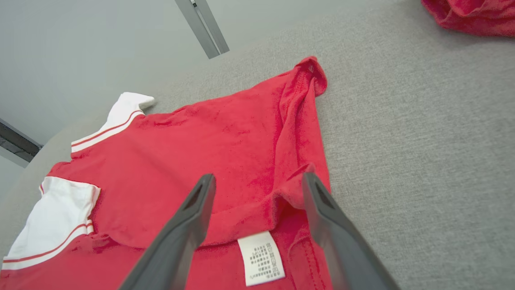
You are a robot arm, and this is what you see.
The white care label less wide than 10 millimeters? Nope.
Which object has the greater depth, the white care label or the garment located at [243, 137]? garment
